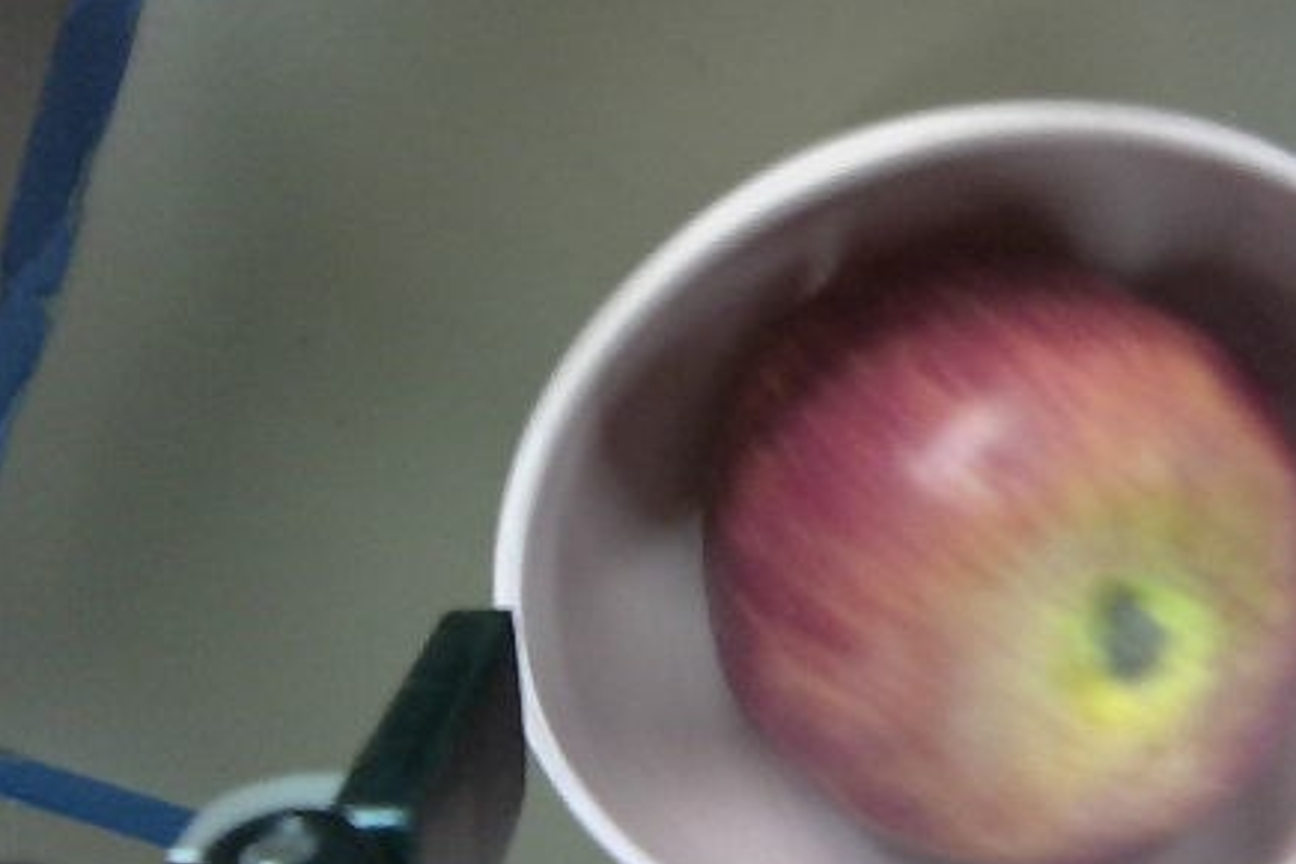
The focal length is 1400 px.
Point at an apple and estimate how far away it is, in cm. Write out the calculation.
Location: (1017, 540)
Endpoints: (943, 855), (1082, 270)
Span in pixels = sqrt((1082 - 943)^2 + (855 - 270)^2) = 601 px
Actual span ≈ 7.1 cm
Distance from the camera = focal length * actual span / span in pixels = 1400 * 7.1 / 601 = 16.5 cm
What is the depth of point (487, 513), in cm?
22.1
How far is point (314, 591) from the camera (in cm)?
22.6
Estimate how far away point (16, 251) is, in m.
0.20
